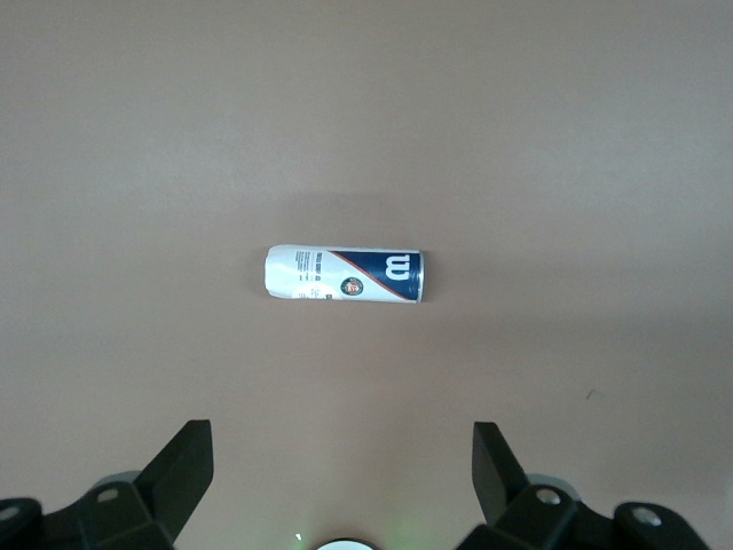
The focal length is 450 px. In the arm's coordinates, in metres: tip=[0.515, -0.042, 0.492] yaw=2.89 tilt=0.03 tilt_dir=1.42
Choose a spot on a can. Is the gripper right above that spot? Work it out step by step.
Can: pixel (299, 272)
Spot straight below the gripper: (361, 289)
Gap right in the image ≈ -0.082 m
Gap up in the image ≈ 0.025 m
Image right, in the arm's axes = (cos(yaw), sin(yaw)) = (cos(2.89), sin(2.89)) = (-0.969, 0.249)
Image up, in the arm's axes = (-sin(yaw), cos(yaw)) = (-0.249, -0.969)
Move = gap right · image right + gap up · image up = -0.082 · (-0.969, 0.249) + 0.025 · (-0.249, -0.969) = (0.073, -0.045) m
Goal = tip + move = (0.515, -0.042) + (0.073, -0.045) = (0.588, -0.087) m
Length of the move = √(0.073² + (-0.045)²) = 0.086 m
Lined up (within 0.02 m)? 0.086 ≥ 0.02, so no
